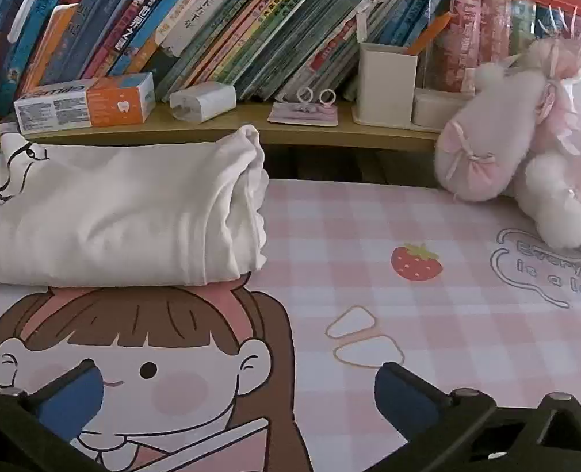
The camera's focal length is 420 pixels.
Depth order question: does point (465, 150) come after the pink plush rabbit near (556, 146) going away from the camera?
Yes.
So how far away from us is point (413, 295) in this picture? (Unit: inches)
About 10.8 inches from the camera.
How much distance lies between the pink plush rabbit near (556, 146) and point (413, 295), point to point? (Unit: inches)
The distance is about 7.1 inches.
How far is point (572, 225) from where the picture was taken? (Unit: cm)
Looks like 29.0 centimeters.
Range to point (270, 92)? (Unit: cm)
That's 43.0 centimeters.
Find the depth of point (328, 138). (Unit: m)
I'd estimate 0.390 meters.
